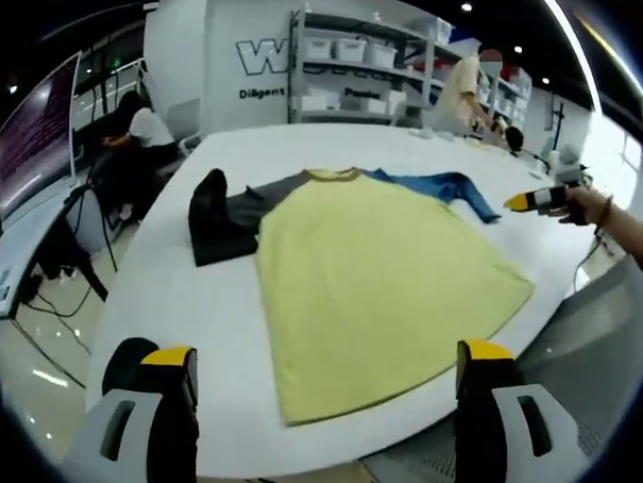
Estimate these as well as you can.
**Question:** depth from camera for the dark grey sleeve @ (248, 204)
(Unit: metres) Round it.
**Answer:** 0.37 m

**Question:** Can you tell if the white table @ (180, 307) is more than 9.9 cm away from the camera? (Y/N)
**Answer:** Y

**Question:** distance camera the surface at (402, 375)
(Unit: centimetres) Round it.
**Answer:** 16 cm

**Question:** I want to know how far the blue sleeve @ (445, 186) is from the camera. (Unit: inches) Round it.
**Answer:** 18 in

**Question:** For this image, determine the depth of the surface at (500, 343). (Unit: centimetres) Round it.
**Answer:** 17 cm

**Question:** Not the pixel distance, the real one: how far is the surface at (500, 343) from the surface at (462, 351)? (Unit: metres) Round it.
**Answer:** 0.17 m

